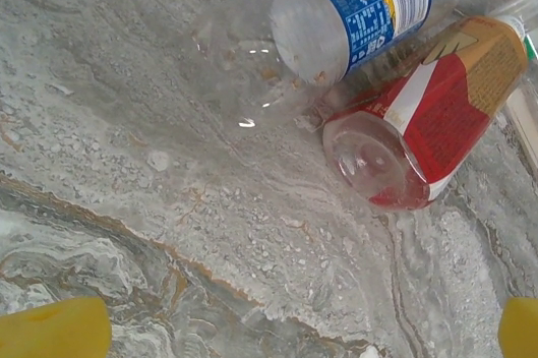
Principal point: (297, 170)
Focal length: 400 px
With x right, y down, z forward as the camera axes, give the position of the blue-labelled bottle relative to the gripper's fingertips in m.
(-0.008, -0.090, 0.079)
